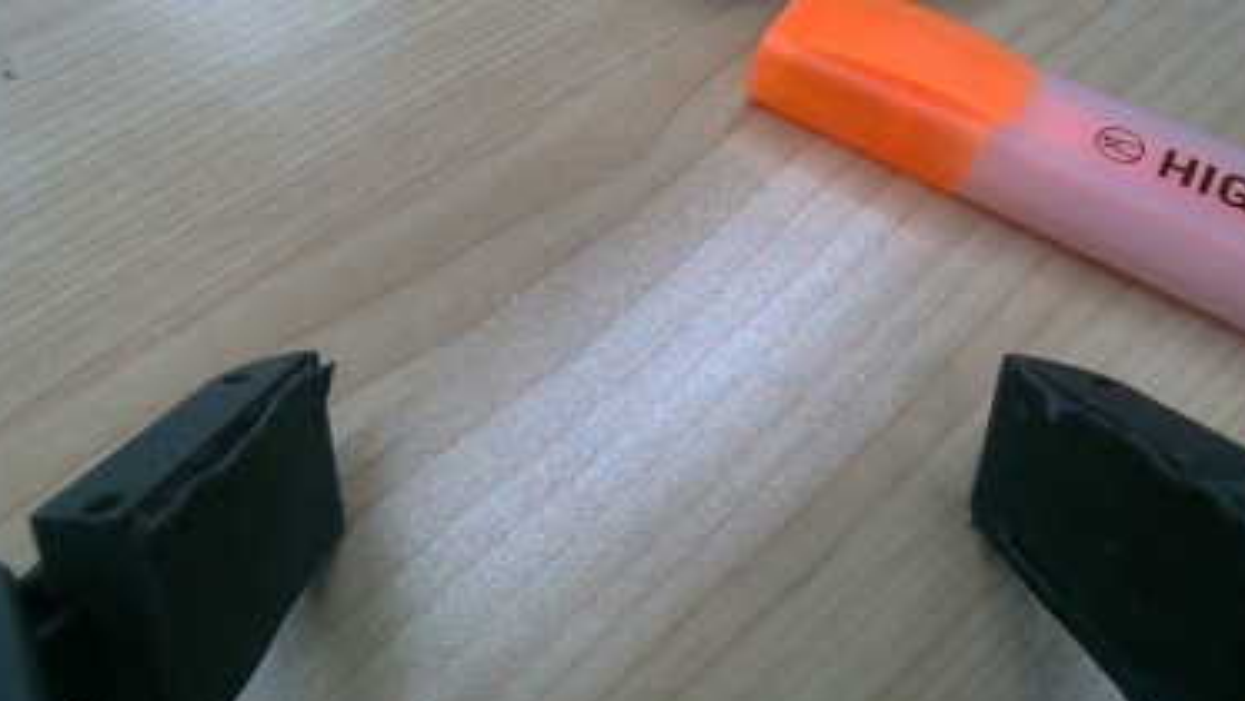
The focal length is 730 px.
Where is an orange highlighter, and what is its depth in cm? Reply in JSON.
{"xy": [1133, 188], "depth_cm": 10.6}
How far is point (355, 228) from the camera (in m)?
0.12
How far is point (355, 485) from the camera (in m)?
0.10
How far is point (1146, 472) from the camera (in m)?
0.07
